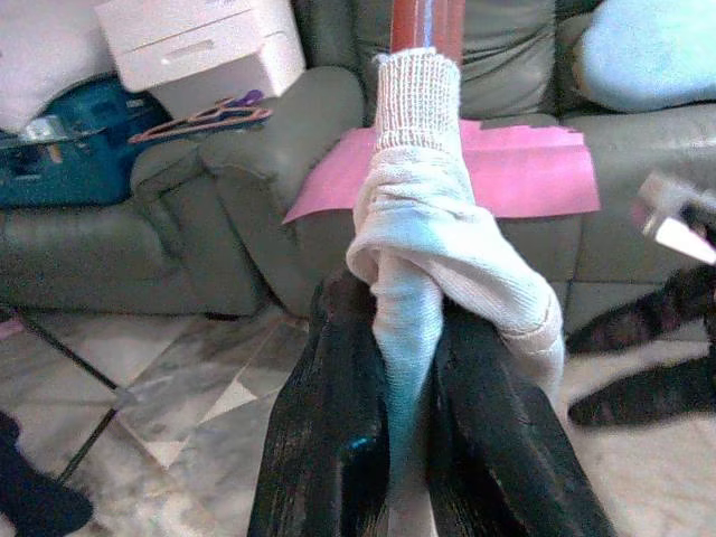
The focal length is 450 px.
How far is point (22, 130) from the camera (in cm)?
94.6
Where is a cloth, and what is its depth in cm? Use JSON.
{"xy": [426, 245], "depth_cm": 6.9}
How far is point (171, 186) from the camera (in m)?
1.020
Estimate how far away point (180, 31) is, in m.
0.946
